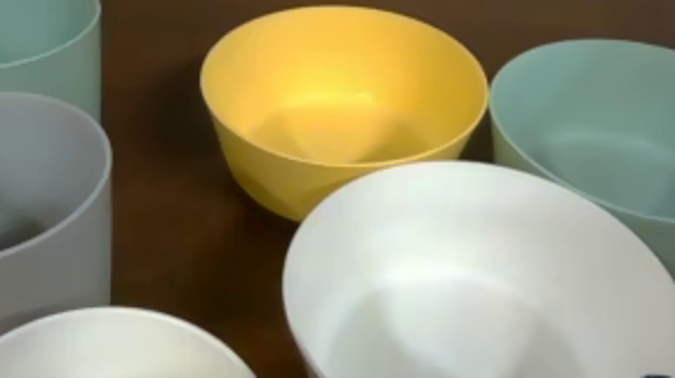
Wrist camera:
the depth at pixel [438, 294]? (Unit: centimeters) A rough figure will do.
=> 28 cm
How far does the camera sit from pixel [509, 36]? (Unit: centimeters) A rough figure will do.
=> 45 cm
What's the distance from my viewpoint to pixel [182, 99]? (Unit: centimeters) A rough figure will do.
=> 38 cm
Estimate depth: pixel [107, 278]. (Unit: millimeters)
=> 232 mm
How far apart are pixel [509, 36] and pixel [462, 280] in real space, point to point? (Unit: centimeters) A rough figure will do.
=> 21 cm
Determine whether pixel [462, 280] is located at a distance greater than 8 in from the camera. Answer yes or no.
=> yes
